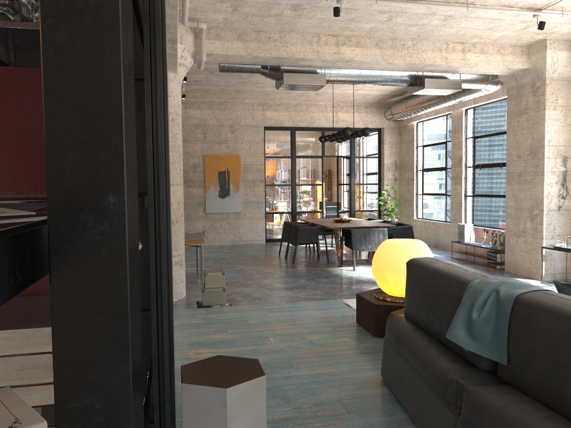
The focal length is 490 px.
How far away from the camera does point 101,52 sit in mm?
259

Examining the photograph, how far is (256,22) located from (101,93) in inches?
261

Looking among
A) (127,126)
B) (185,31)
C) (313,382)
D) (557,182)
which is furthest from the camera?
(557,182)

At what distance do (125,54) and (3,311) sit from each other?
1.35 m

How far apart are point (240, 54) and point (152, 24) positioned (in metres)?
5.80

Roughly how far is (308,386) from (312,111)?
37.0 feet

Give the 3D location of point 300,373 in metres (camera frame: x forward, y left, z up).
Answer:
(2.82, -0.09, -0.91)

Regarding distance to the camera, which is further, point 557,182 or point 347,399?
point 557,182

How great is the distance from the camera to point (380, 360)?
9.87 ft

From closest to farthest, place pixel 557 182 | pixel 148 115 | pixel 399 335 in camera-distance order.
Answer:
pixel 148 115 < pixel 399 335 < pixel 557 182

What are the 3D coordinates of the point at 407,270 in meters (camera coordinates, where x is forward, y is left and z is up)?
(2.58, -0.64, -0.30)

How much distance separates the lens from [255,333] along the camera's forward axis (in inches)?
142

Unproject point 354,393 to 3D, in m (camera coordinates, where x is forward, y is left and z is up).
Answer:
(2.54, -0.35, -0.92)

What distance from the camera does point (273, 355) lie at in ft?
10.2

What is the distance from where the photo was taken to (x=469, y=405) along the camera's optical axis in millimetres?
1680

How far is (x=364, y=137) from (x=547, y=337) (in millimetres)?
12703

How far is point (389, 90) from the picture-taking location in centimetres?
1183

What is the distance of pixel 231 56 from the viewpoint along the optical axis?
22.4ft

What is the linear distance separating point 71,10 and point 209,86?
11.4 m

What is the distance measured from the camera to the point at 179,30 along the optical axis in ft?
20.6

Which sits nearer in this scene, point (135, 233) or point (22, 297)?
point (135, 233)

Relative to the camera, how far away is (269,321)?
3902 millimetres
